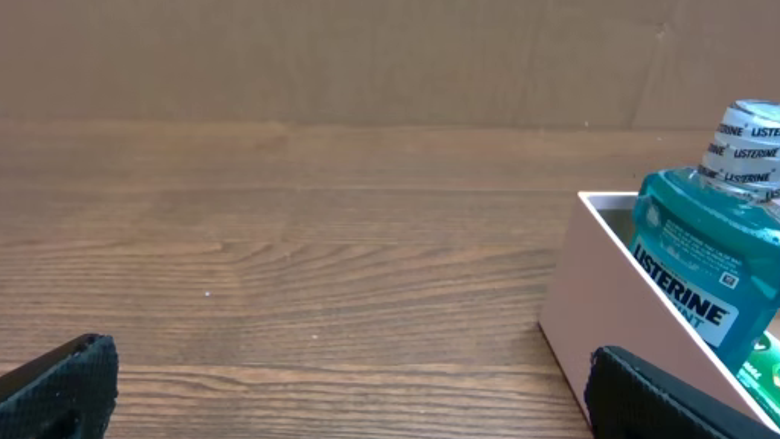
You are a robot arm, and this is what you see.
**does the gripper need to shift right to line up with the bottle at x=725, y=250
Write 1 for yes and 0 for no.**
1

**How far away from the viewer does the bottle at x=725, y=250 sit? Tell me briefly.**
Roughly 207 millimetres from the viewpoint.

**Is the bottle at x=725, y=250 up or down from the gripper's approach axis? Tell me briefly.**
Shift down.

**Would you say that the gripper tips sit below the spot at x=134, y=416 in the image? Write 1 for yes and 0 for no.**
0.

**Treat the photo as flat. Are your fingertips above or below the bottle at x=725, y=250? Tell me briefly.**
The fingertips appear below the bottle at x=725, y=250 in the photo.

